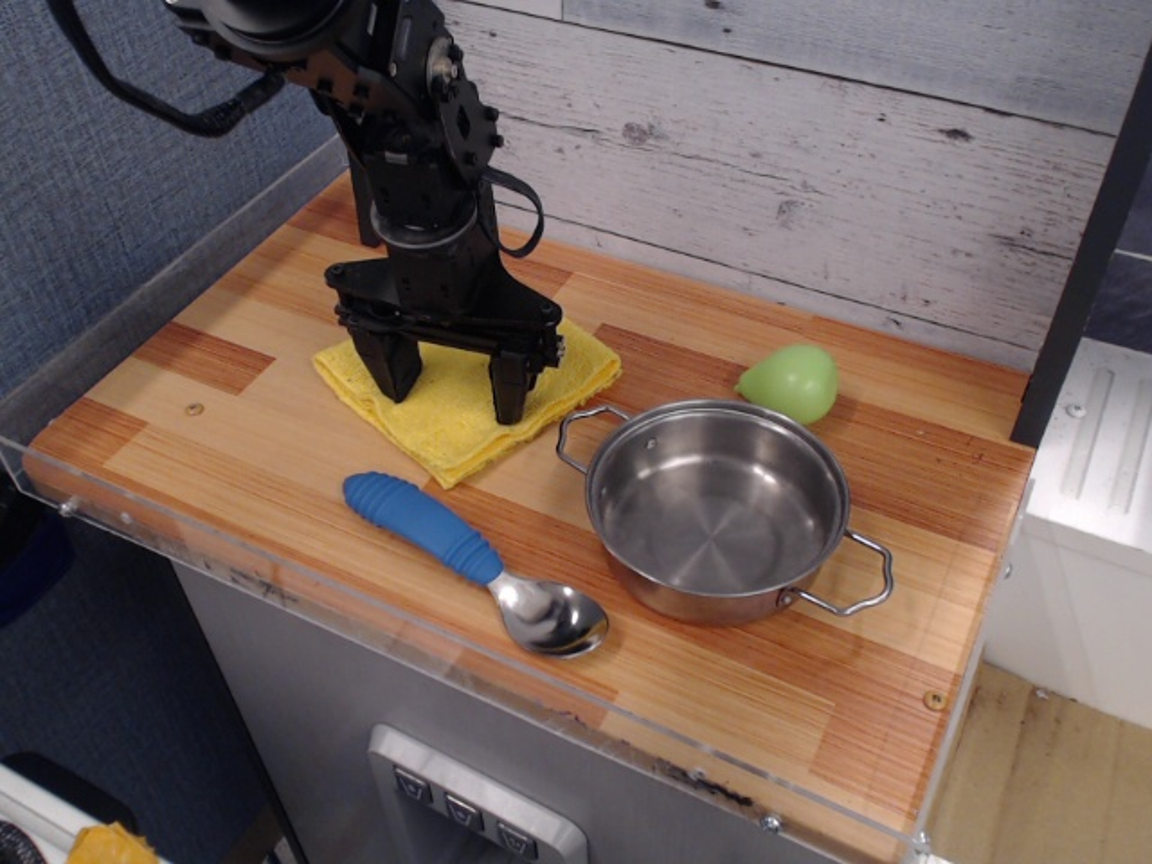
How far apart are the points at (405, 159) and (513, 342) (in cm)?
9.6
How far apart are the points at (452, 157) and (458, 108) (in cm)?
1.7
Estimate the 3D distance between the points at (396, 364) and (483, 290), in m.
0.063
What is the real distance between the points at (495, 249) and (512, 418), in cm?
7.4
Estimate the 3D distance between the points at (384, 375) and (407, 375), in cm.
1.9
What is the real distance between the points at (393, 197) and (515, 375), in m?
0.094
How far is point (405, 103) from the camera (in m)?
0.345
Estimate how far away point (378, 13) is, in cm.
32.1
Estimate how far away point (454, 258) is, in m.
0.416
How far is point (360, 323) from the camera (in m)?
0.460
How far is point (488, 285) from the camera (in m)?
0.449
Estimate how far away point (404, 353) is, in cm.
49.1
